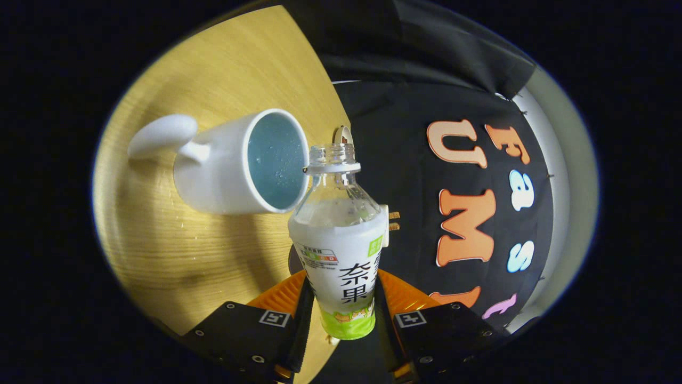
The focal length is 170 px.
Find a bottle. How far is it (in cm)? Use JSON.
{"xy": [339, 219], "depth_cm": 8.4}
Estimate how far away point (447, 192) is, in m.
0.63
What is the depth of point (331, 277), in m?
0.09
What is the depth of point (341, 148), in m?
0.09
